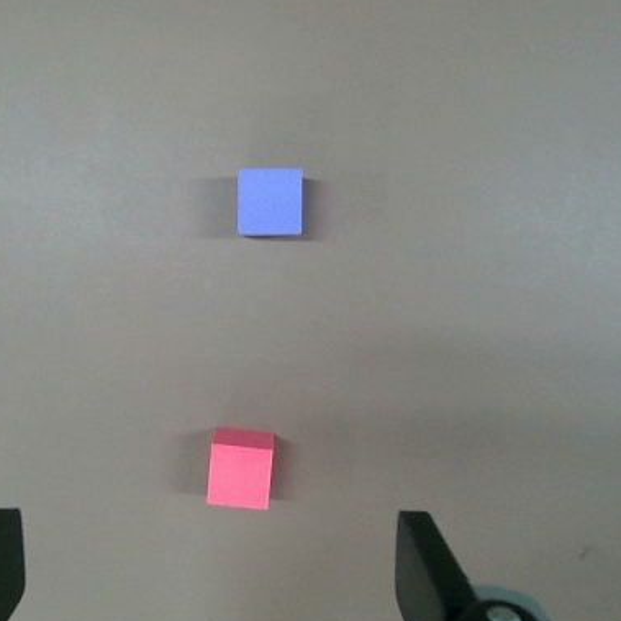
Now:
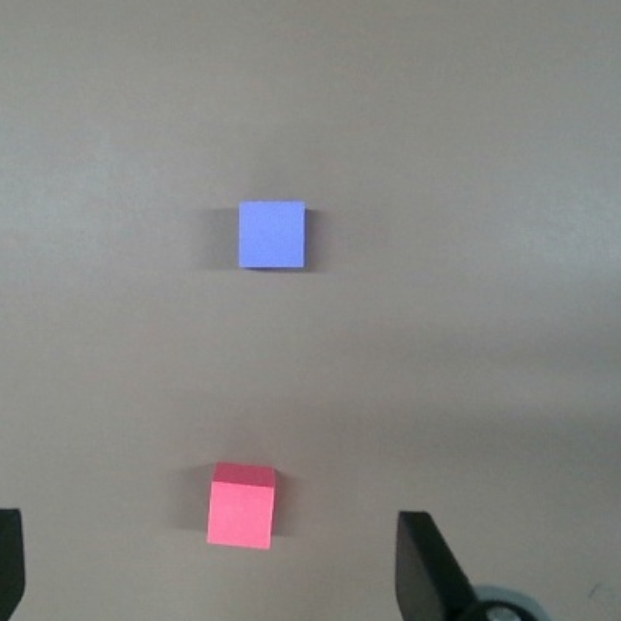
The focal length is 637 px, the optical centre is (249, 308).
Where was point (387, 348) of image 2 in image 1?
[384, 315]
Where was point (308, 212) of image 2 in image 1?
[306, 180]
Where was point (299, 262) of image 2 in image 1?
[296, 230]
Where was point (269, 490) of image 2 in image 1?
[268, 455]
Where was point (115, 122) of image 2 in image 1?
[116, 92]
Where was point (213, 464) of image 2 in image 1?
[213, 429]
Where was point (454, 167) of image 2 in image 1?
[450, 137]
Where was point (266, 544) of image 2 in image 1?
[264, 506]
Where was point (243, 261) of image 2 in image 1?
[242, 229]
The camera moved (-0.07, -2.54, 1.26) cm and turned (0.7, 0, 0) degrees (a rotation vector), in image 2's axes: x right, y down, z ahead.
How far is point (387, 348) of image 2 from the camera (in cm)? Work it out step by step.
In image 1: (384, 315)
Lens distortion: small
With the camera's turn undone = (384, 315) rotated by (-0.7, 0, 0) degrees = (384, 323)
Shift in y = 323 − 348 = -25 px
Pixels from centre = 323 − 308 = 15 px
Depth = (focal length × move down − pixels from centre × move ahead) / shift = (637 × (-2.54) − 15 × 1.26) / (-25) = (-1617.98 − 18.9) / (-25) = -1636.88 / (-25) = 65.5 cm
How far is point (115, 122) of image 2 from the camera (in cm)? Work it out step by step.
In image 1: (116, 92)
Lens distortion: small
With the camera's turn undone = (116, 92) rotated by (-0.7, 0, 0) degrees = (117, 101)
Shift in y = 101 − 122 = -21 px
Pixels from centre = 101 − 308 = -207 px
Depth = (focal length × move down − pixels from centre × move ahead) / shift = (637 × (-2.54) − (-207) × 1.26) / (-21) = (-1617.98 − (-260.82)) / (-21) = -1357.16 / (-21) = 64.6 cm
